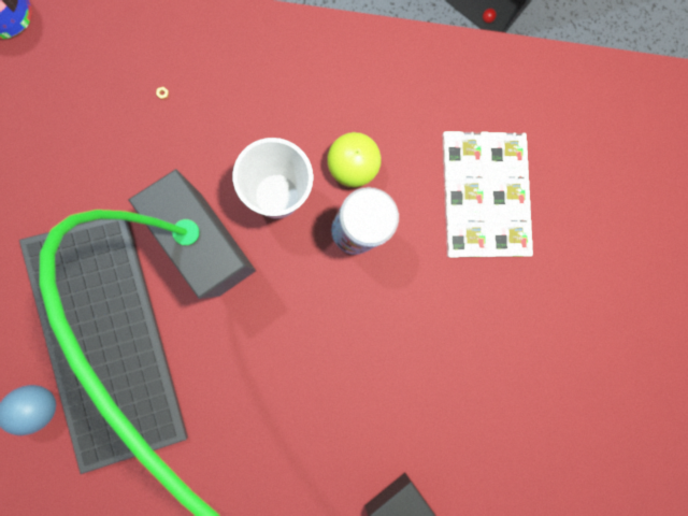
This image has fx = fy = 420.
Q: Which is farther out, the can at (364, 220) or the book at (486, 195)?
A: book
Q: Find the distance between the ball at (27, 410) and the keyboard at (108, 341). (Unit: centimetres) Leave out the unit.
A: 10.6
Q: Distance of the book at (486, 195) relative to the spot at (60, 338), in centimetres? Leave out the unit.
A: 53.6
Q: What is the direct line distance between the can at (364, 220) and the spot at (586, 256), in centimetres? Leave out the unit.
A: 37.3
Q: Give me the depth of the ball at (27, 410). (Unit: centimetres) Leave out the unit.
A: 48.1
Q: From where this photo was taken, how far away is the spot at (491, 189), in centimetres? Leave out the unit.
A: 60.8
